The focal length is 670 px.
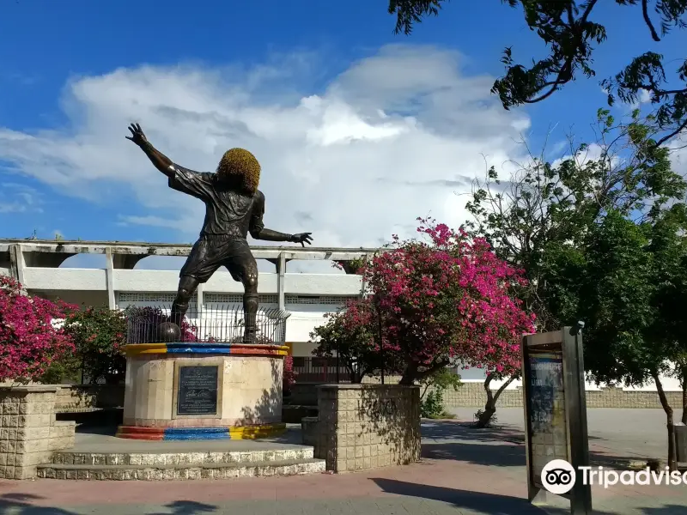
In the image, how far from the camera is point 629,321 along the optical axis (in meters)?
10.3

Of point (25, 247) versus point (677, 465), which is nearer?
point (677, 465)

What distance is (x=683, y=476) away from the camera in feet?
34.1

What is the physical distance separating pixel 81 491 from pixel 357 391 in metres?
4.15

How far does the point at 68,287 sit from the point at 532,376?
28091mm

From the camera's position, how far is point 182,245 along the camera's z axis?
108 feet

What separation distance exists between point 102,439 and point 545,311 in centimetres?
885

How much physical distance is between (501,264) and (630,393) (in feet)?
67.3

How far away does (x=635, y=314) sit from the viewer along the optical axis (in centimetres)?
1024

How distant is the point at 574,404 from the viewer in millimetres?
7433

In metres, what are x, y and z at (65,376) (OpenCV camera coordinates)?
(-9.80, 4.20, 23.58)

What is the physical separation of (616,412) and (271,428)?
19453 millimetres

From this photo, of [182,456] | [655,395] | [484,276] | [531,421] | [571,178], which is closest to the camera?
[531,421]

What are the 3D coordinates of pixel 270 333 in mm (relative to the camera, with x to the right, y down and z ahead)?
(-1429, 1498, 13142)

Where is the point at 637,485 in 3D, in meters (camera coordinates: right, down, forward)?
(4.26, 3.30, 9.62)

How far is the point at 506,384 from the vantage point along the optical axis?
17.4 m

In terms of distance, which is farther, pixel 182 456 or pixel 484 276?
pixel 484 276

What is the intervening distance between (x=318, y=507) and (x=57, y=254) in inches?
1248

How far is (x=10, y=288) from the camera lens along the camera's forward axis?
11537 millimetres

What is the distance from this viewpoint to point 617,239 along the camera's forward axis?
35.8 feet

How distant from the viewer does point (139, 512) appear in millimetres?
7605

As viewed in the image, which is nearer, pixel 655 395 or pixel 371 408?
pixel 371 408

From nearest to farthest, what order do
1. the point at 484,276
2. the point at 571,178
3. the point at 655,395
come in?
the point at 484,276 < the point at 571,178 < the point at 655,395
